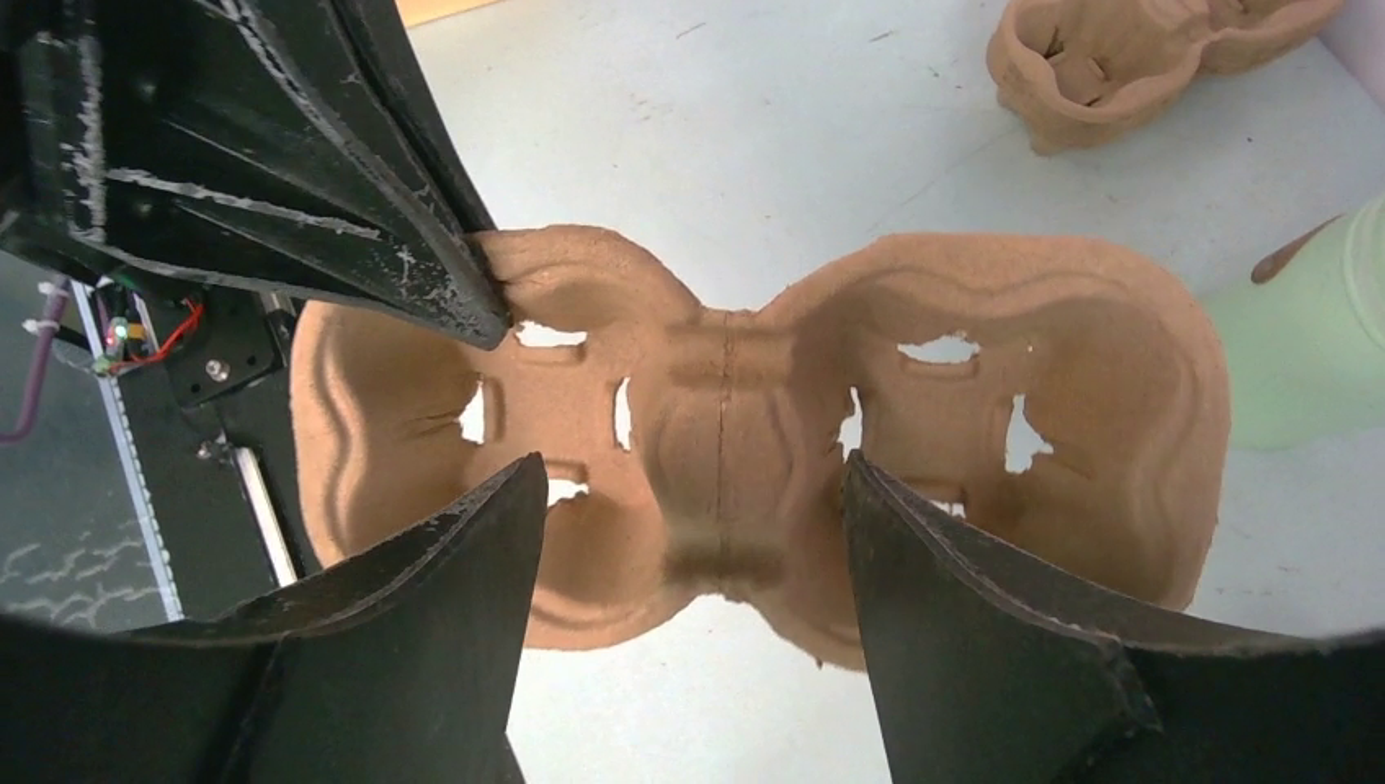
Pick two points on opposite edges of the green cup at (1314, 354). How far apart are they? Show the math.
True size: about 10.6 cm
Edge pixels: (1292, 243), (1331, 434)
Size in pixels = sqrt((1331 - 1292)^2 + (434 - 243)^2) = 195 px
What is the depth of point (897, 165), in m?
0.488
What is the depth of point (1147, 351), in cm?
15.2
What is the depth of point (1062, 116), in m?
0.419
